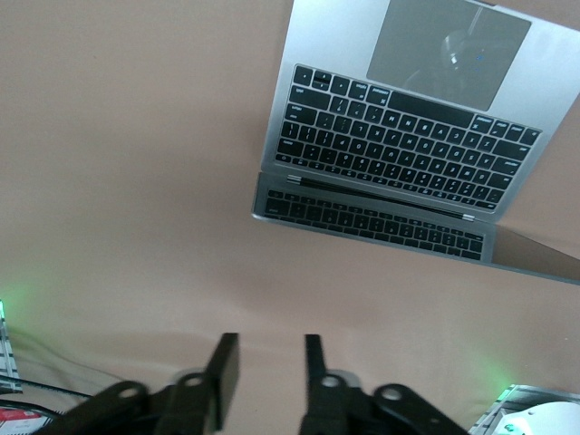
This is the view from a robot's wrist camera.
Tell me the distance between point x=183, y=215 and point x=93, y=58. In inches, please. 7.3
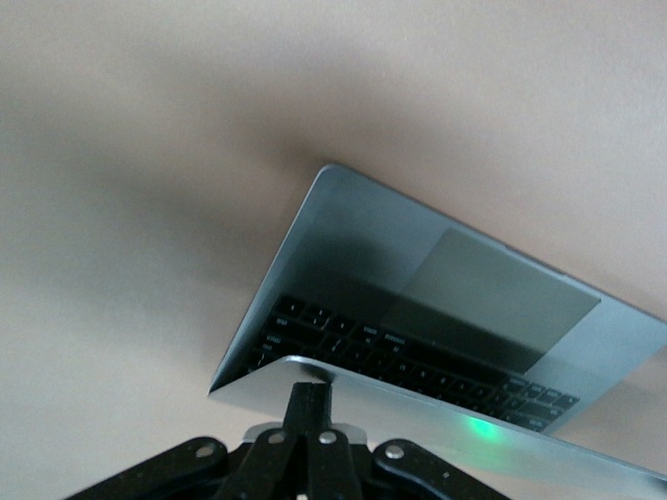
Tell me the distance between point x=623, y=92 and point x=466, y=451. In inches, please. 8.7
